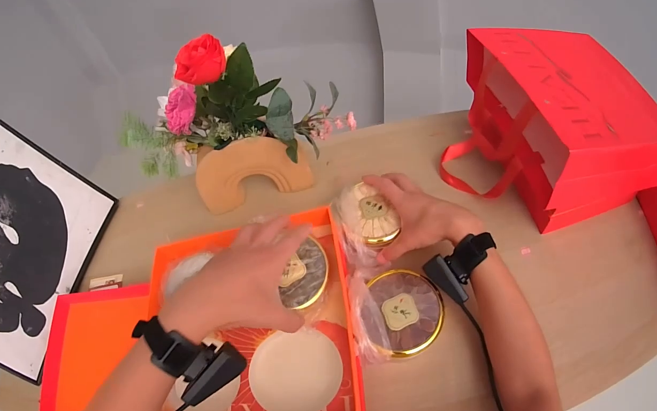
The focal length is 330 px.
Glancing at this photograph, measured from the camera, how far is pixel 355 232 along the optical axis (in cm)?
47.0

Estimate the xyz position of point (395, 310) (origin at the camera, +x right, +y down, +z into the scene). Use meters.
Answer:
(0.087, 0.128, 0.393)

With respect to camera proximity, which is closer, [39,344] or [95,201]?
[39,344]

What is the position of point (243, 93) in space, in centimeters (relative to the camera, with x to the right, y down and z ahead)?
(-10.4, -14.7, 40.0)

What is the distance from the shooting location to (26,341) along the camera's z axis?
413 millimetres

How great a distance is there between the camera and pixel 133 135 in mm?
455

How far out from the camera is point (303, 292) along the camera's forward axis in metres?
0.400

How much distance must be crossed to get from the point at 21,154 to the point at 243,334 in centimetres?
65.4

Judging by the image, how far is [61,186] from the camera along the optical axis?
564mm

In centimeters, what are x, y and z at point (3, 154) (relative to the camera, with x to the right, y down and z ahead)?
(-70.5, -14.3, 45.5)

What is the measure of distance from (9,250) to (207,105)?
53.6 cm

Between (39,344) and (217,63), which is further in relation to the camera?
(39,344)

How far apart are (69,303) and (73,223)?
7.47 inches

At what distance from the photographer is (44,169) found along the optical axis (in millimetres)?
537

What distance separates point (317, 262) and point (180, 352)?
0.226m

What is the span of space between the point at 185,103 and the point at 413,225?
1.131 feet

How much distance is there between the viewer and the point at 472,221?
0.382 metres

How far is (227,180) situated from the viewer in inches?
21.54

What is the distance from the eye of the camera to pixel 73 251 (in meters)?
0.562

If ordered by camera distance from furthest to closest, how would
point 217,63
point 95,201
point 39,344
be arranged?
point 95,201 > point 39,344 > point 217,63

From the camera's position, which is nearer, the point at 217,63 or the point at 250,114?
the point at 217,63

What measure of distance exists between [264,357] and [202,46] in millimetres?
368

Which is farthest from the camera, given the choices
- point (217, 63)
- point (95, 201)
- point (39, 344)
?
point (95, 201)
